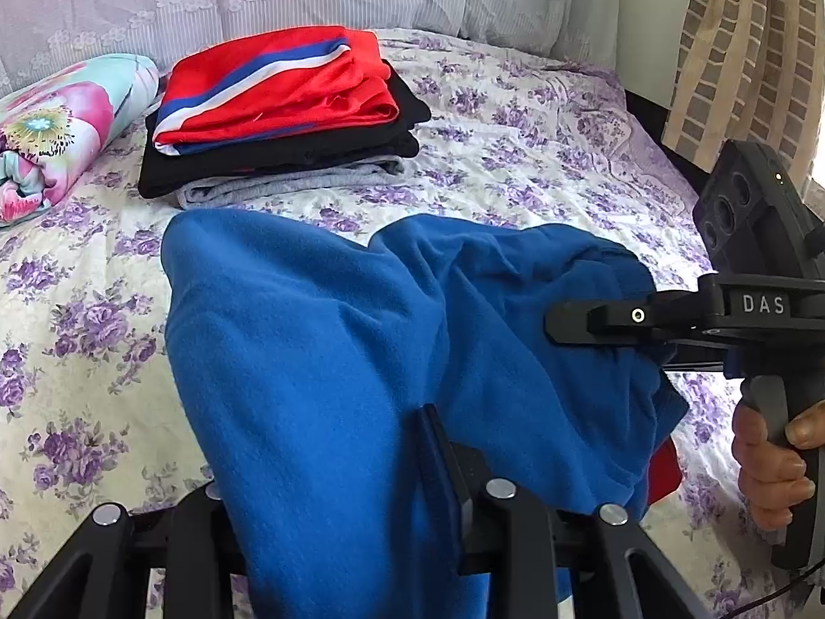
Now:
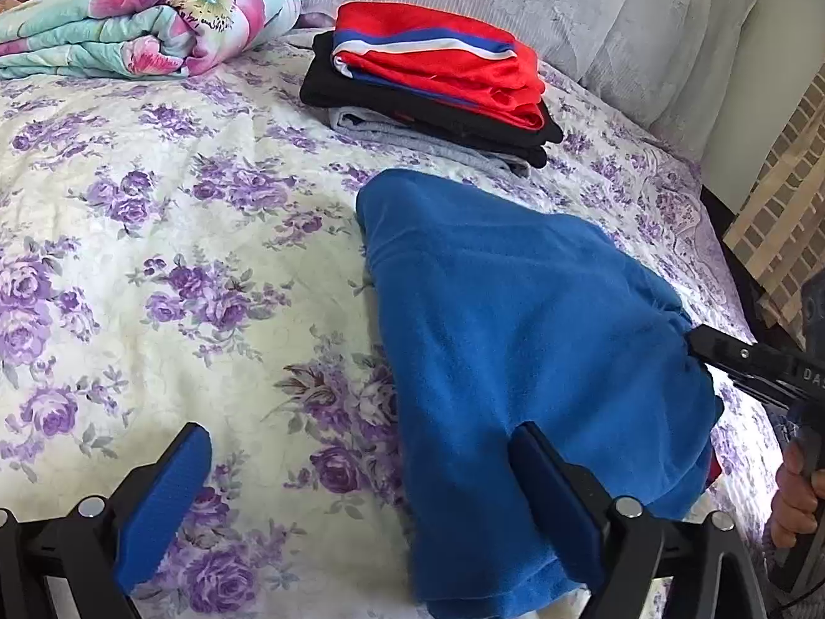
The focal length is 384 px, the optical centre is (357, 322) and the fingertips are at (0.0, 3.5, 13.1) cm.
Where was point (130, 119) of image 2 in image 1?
[0, 291]
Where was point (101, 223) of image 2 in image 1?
out of view
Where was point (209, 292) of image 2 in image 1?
[73, 453]
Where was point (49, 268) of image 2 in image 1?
out of view
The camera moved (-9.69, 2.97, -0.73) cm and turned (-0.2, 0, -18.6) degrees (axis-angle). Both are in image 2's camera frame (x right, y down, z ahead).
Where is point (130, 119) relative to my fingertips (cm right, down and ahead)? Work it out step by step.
Match in image 1: (0, 291)
Lens distortion: too large to triangulate
Estimated depth ≈ 20.8 cm
Right of the camera ≈ -16.1 cm
Down from the camera ≈ -14.3 cm
From the fingertips = (right, down, depth) - fingertips = (-16.1, -14.3, 20.8) - (0.0, 3.5, 13.1) = (-16.1, -17.8, 7.7) cm
Would closing now pinch that exact spot? no
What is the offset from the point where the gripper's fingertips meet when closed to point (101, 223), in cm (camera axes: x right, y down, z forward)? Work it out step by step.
Match in image 1: out of view, so can't triangulate
Estimated depth ≈ 14.9 cm
Right of the camera ≈ -12.2 cm
Down from the camera ≈ -4.7 cm
From the fingertips = (right, down, depth) - fingertips = (-12.2, -4.7, 14.9) - (0.0, 3.5, 13.1) = (-12.2, -8.2, 1.8) cm
Would closing now pinch that exact spot? no
